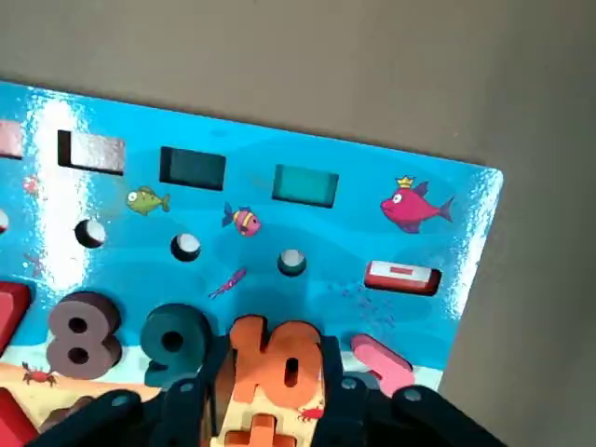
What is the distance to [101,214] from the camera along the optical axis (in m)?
0.15

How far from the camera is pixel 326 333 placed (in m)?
0.17

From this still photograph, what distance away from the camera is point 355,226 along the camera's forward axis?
15.5 centimetres

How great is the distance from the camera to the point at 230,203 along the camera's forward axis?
0.496 feet

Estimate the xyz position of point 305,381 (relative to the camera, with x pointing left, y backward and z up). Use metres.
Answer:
(-0.003, -0.156, -0.068)

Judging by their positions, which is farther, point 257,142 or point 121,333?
point 121,333

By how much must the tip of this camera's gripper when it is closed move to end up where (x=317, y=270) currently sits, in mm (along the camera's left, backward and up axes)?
(-16, -4, 35)

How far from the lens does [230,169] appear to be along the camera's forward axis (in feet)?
0.48

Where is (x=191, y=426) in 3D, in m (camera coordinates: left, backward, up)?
(0.025, -0.083, -0.047)

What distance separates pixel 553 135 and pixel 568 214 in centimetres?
3.7

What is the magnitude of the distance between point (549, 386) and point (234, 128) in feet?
0.66

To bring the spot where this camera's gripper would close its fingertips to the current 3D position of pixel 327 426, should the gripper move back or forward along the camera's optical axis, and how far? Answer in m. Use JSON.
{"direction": "back", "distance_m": 0.074}

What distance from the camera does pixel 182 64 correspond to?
0.456 feet

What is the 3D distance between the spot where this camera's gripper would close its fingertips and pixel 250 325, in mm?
17

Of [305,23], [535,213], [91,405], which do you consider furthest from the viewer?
[535,213]

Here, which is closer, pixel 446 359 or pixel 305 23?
pixel 305 23

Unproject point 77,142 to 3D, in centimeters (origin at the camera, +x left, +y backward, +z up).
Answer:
(8.9, -14.4, 3.4)

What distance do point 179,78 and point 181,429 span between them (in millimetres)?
121

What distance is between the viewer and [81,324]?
0.16 metres

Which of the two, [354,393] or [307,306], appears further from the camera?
[307,306]

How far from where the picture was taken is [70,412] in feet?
0.57

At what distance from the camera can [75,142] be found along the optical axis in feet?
0.47

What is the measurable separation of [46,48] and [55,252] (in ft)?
0.27

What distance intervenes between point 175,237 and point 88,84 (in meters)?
0.07

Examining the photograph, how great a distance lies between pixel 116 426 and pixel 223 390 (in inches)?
1.45

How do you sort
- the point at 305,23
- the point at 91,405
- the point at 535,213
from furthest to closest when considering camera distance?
the point at 535,213 > the point at 305,23 > the point at 91,405

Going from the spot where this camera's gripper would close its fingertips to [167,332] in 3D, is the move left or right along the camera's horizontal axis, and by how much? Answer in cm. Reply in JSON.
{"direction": "left", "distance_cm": 5.1}
